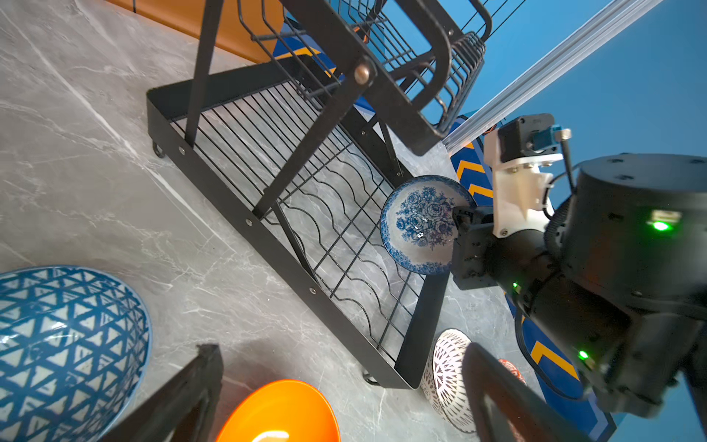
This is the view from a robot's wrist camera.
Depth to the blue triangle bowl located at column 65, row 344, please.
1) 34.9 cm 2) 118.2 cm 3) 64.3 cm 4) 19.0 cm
4) 19.0 cm
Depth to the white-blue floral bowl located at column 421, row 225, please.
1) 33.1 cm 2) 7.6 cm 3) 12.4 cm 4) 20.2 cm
1) 33.1 cm
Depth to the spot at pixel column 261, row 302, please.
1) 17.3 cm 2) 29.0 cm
2) 29.0 cm
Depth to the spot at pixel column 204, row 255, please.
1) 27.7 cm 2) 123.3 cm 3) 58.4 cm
1) 27.7 cm
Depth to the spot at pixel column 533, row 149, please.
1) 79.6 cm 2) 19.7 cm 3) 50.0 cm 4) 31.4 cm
2) 19.7 cm
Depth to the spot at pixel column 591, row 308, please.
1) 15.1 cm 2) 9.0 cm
1) 15.1 cm
